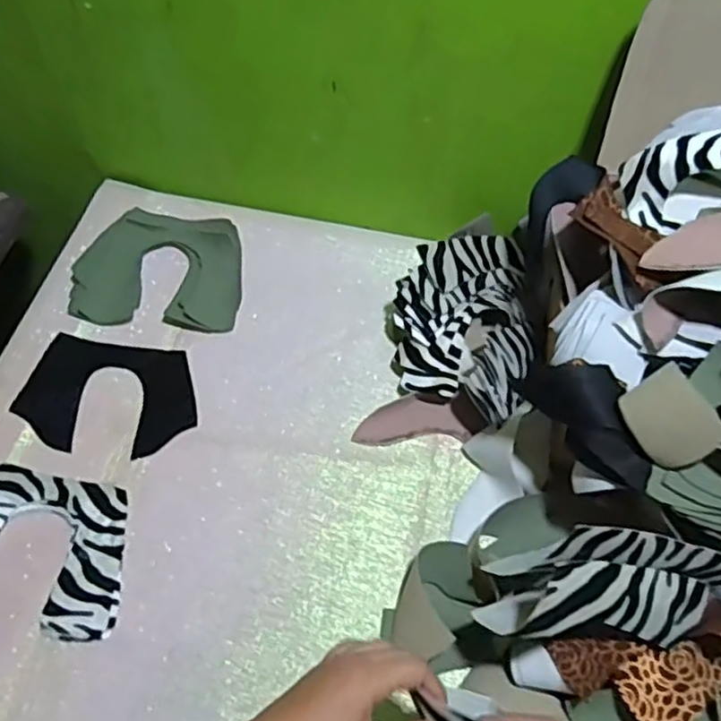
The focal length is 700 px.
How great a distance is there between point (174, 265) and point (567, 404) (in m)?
0.428

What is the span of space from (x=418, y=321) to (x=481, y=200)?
0.156 meters

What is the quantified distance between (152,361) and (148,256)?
0.118 m

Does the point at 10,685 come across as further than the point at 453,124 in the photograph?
No

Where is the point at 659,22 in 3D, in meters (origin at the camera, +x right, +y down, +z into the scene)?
(0.212, -0.239, 0.506)

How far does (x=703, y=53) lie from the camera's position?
518 mm

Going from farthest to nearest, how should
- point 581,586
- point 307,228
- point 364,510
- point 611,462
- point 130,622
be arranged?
point 307,228 → point 364,510 → point 130,622 → point 611,462 → point 581,586

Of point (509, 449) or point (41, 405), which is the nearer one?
point (509, 449)

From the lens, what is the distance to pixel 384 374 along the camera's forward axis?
67.2 centimetres

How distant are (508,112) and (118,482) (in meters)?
0.472

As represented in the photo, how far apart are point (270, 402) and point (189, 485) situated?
0.107 meters

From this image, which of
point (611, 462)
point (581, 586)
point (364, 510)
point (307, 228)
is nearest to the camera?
point (581, 586)

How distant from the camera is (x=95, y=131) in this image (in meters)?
0.771

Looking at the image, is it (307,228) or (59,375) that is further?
(307,228)

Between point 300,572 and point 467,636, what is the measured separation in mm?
144

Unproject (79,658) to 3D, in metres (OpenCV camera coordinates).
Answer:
(-0.217, 0.230, 0.536)

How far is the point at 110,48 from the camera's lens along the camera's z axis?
662 mm

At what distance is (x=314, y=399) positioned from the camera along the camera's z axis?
661 millimetres

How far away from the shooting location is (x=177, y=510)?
1.965 ft

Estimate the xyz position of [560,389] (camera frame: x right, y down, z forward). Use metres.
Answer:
(0.143, 0.021, 0.504)

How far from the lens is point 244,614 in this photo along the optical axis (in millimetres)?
559

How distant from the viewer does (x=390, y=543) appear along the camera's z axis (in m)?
0.591

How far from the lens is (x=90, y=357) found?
672mm
